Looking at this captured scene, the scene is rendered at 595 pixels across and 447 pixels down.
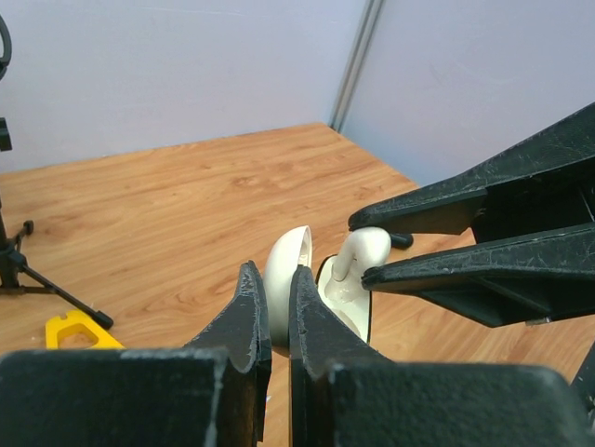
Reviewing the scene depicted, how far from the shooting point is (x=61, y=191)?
0.571 m

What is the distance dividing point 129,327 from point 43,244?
17.1 centimetres

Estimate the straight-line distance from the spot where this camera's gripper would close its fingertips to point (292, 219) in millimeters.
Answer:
510

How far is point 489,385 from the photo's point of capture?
1.33 inches

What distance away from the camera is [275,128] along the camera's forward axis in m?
0.919

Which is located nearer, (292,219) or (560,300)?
(560,300)

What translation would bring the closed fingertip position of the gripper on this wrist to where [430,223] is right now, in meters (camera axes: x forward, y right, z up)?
(0.013, 0.059, 0.019)

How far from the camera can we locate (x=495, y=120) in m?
0.787

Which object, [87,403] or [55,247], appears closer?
[87,403]

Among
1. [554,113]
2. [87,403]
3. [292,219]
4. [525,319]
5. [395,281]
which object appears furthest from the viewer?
[554,113]

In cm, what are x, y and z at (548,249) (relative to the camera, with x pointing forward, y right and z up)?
(13.1, 8.1, -0.8)

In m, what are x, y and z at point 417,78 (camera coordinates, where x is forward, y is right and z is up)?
(0.875, 0.259, 0.312)

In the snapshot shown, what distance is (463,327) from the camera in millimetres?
556

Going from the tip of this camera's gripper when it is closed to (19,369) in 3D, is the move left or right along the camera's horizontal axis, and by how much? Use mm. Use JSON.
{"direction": "left", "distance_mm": 18}

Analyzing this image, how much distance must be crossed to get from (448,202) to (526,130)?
731mm

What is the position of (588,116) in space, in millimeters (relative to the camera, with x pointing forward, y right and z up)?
(138, 99, 36)

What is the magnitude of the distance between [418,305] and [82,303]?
427 mm

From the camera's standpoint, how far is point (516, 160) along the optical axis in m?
0.143

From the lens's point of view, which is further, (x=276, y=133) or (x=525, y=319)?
(x=276, y=133)

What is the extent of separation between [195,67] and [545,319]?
0.668 m

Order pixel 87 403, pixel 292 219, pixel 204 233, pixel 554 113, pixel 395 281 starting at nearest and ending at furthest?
pixel 87 403 < pixel 395 281 < pixel 204 233 < pixel 292 219 < pixel 554 113

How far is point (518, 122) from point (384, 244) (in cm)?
74.9

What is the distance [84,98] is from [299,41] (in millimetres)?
437

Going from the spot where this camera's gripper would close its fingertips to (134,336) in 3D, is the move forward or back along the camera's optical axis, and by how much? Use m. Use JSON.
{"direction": "forward", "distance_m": 0.271}

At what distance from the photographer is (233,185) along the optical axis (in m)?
0.694

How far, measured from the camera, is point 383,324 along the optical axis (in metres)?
0.523

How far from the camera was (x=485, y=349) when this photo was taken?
53.5cm
